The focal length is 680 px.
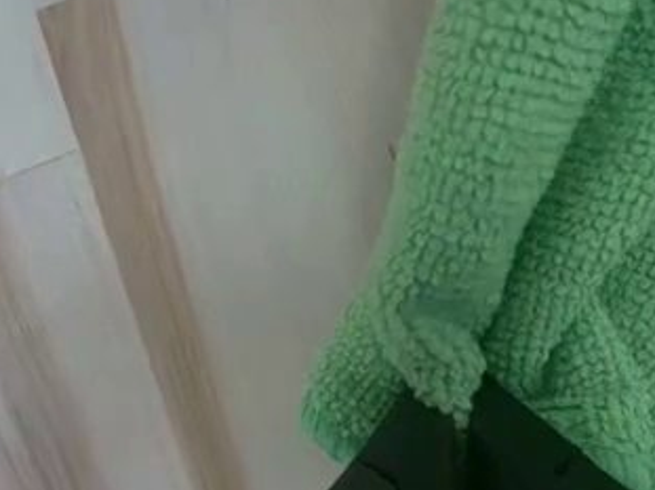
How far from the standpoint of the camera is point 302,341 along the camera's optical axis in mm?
119

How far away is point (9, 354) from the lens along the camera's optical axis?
127mm

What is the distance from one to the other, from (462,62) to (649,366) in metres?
0.06

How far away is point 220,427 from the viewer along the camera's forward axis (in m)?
0.12

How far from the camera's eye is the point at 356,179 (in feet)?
0.39

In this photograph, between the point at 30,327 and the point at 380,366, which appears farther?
the point at 30,327

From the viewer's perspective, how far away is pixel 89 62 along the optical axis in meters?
0.12

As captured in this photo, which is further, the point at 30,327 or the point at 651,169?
the point at 30,327

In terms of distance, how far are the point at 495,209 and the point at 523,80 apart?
18 mm

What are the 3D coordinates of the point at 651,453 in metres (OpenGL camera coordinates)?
(0.053, -0.034, -0.106)

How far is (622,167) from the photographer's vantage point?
0.335ft

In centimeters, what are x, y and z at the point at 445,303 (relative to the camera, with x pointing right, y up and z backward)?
(1.8, -0.9, -10.2)

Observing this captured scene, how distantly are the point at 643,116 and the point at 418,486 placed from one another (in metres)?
0.07

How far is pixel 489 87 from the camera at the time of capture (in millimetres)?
95

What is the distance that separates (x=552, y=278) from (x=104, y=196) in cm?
7.9

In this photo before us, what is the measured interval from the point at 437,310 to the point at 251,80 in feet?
0.17

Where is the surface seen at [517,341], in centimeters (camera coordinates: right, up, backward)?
(3.0, -1.5, -10.5)

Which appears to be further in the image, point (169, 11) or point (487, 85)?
point (169, 11)

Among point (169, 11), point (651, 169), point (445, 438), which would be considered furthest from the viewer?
point (169, 11)

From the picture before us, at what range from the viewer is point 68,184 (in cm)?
12.6

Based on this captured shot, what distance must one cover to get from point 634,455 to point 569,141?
0.167 ft

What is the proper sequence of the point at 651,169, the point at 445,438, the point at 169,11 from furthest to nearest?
the point at 169,11
the point at 651,169
the point at 445,438

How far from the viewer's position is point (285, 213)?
120 mm
